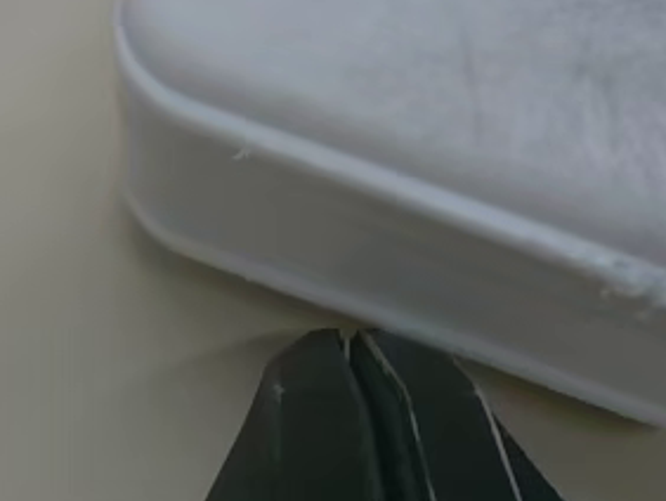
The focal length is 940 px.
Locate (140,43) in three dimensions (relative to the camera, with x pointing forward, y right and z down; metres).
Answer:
(0.090, -0.019, -0.020)

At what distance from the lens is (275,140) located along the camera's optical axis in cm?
8.7

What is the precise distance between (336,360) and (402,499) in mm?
19

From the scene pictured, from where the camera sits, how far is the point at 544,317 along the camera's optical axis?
0.301 ft

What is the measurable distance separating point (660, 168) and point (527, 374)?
2.6 cm

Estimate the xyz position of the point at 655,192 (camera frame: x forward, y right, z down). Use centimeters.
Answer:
(8.6, 2.8, -0.5)

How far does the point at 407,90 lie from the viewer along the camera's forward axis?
0.290ft

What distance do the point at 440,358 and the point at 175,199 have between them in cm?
3.4

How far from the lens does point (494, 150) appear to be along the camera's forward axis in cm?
8.6

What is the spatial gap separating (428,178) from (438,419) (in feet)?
0.08

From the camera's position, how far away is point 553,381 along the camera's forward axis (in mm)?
101

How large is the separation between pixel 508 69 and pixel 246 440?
4.3 cm

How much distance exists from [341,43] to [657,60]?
3.1 centimetres

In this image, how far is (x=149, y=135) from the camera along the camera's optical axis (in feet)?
0.30

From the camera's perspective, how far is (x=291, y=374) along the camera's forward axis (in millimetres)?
80

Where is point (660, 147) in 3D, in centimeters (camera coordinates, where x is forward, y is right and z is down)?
(8.9, 3.0, -0.9)

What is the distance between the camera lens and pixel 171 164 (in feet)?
0.31

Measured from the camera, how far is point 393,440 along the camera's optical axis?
7.0cm
